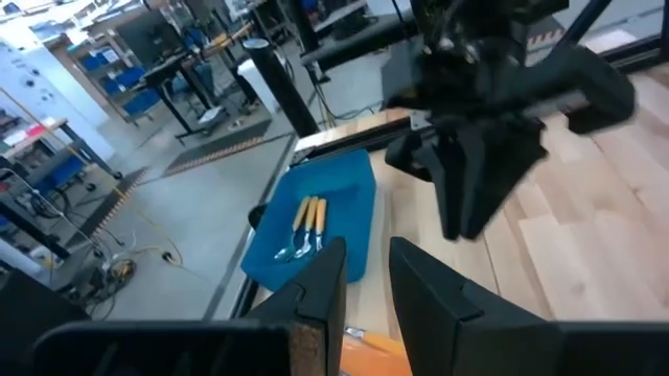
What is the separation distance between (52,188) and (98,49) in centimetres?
244.5

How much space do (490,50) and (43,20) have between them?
20.333 ft

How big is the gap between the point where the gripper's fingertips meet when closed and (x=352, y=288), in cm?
38.6

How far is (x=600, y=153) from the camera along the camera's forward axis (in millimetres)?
473

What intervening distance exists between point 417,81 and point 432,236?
12.16 inches

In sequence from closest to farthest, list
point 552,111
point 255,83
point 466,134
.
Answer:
point 552,111 < point 466,134 < point 255,83

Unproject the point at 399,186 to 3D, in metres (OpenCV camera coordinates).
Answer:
(0.111, -0.008, 0.605)

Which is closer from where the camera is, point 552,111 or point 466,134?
point 552,111

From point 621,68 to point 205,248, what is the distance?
7.887ft

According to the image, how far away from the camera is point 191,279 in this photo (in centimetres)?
217.5

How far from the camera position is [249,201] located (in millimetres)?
2645

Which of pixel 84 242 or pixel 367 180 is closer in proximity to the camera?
pixel 367 180

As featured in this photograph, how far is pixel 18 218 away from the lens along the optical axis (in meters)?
2.670

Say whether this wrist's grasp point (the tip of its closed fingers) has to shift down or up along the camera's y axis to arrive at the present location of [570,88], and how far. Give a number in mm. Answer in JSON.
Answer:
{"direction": "up", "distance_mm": 74}

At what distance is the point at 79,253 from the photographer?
9.593ft

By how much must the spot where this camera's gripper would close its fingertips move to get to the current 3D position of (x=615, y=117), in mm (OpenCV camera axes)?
(146, -61, 79)

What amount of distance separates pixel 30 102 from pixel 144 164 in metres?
1.466

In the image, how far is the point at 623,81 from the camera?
7.21 inches

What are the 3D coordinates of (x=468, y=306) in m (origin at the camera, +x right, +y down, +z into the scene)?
(0.024, 0.021, 0.063)

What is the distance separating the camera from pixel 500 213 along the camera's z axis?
1.533ft

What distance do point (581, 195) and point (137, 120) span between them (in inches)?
250.00

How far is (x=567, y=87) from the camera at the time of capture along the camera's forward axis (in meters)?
0.178

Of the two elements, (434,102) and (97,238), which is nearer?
(434,102)

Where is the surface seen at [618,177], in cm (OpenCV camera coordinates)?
(36.2, -1.8, 43.2)

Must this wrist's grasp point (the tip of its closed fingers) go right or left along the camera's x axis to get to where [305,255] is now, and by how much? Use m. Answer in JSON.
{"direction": "left", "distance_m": 0.063}

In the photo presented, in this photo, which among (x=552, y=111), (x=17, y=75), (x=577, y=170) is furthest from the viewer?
(x=17, y=75)

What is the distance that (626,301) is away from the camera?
0.324 meters
